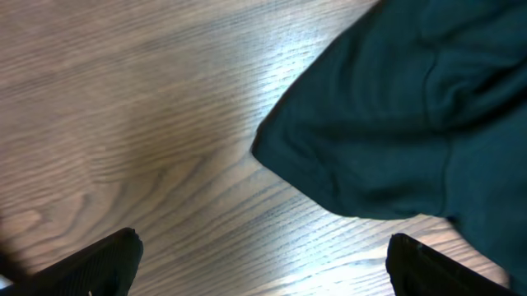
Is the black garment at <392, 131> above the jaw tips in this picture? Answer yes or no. Yes.
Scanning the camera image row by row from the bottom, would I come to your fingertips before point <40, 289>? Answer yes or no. No.
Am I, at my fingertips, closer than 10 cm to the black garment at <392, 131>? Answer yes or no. No.
